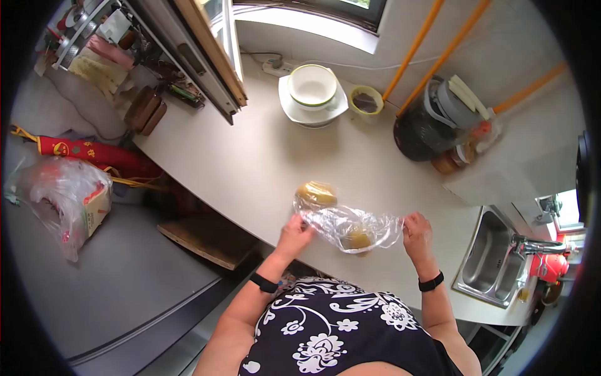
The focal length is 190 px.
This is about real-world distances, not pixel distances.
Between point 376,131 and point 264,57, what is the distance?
0.511 metres

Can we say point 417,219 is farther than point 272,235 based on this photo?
No

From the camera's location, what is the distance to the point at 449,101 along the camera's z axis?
0.949ft

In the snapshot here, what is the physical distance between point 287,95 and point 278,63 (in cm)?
18.9

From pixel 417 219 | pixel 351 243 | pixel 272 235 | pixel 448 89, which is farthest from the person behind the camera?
pixel 272 235

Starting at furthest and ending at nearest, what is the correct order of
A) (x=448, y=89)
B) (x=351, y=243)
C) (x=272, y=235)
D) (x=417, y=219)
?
(x=272, y=235) → (x=351, y=243) → (x=417, y=219) → (x=448, y=89)

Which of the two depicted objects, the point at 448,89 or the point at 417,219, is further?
the point at 417,219

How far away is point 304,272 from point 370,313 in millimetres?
474

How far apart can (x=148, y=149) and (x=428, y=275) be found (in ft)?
3.380

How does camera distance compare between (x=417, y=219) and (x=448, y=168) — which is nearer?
(x=417, y=219)

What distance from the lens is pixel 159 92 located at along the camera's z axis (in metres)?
0.685

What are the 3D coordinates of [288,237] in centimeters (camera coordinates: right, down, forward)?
(-2.2, 12.5, 40.7)

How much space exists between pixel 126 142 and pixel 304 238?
1112 millimetres

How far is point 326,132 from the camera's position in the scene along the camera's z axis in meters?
0.578

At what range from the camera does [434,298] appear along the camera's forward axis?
291 millimetres

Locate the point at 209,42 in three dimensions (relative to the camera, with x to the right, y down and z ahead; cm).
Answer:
(-12.8, -19.9, 20.4)

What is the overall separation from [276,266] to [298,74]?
0.495 metres

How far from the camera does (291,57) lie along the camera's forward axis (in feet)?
1.997

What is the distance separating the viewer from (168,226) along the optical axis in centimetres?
72.6

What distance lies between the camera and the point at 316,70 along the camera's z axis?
0.485 metres

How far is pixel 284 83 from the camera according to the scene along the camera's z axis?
0.507 meters

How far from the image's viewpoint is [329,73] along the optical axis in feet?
1.613

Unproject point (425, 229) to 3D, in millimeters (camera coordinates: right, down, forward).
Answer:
(297, 116, 371)
